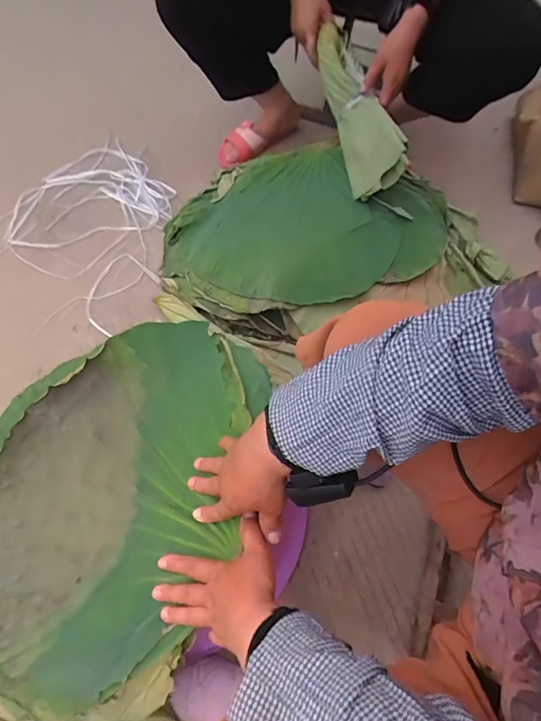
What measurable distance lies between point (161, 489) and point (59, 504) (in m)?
0.134

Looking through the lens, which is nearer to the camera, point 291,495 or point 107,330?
point 291,495

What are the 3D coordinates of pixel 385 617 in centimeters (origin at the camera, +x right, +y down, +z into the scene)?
(19.8, 44.3, 73.9)

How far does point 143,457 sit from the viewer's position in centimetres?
59.4

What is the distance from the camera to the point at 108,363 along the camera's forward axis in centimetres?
64.2

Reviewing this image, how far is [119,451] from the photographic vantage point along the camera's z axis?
59.8 centimetres

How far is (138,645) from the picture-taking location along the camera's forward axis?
528 mm

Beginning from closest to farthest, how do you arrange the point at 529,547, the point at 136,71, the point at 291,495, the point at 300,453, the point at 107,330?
the point at 529,547 < the point at 300,453 < the point at 291,495 < the point at 107,330 < the point at 136,71

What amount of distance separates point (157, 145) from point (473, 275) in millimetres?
992

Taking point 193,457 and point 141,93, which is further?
point 141,93

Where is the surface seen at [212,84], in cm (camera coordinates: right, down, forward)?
(-14.1, -66.5, 103.1)

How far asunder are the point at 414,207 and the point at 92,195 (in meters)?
0.851

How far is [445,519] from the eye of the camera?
476 millimetres

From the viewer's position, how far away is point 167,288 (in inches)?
39.10

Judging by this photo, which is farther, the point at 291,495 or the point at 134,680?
the point at 134,680

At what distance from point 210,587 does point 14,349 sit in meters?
0.759

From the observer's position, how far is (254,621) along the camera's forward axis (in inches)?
15.39

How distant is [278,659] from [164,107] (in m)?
1.284

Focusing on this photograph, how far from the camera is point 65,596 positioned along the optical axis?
1.743 feet

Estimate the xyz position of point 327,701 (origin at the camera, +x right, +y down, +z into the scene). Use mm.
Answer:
(39, 237, 297)

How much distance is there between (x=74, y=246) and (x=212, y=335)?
0.657m

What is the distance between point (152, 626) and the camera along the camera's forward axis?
0.528 m

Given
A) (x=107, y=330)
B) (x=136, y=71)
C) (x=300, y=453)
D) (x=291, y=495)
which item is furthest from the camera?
(x=136, y=71)
